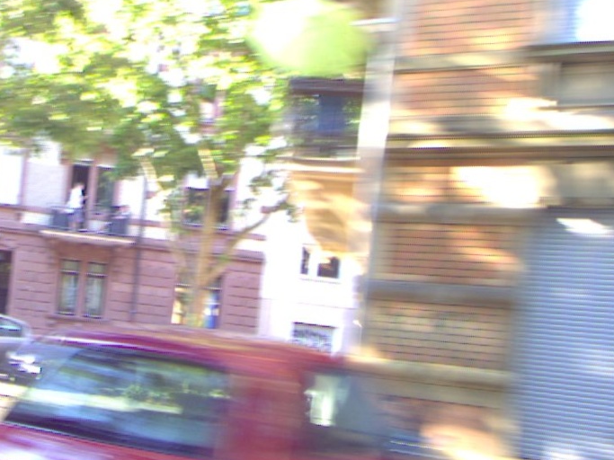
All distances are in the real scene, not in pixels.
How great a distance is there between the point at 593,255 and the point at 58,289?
24.8m

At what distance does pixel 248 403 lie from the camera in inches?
131

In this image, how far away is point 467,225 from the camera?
988 cm

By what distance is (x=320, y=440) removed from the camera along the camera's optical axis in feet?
11.9

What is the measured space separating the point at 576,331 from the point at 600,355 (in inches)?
12.8

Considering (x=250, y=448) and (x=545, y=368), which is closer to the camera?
(x=250, y=448)

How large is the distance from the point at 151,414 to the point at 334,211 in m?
8.08

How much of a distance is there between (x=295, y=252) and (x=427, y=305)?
23.7 m

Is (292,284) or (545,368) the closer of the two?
(545,368)

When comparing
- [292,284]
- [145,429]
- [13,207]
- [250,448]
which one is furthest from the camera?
[292,284]

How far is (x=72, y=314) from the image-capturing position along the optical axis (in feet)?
103

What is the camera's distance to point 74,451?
119 inches

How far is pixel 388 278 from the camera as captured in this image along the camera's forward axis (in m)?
10.1

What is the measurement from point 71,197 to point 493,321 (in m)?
24.5

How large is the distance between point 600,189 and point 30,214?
25230 millimetres

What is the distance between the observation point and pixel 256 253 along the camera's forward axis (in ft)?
109

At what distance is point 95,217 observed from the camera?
3181 centimetres

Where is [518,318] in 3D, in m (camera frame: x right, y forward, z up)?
(2.12, 9.62, -0.90)

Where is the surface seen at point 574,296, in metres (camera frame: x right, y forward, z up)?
(2.64, 9.61, -0.67)

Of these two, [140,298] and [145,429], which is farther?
[140,298]

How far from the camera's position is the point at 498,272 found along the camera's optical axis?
9.72m

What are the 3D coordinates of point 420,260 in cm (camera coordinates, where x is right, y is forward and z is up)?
(118, 1001, -33)

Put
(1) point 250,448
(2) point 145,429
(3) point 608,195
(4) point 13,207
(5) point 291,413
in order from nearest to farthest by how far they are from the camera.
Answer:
(1) point 250,448 → (5) point 291,413 → (2) point 145,429 → (3) point 608,195 → (4) point 13,207
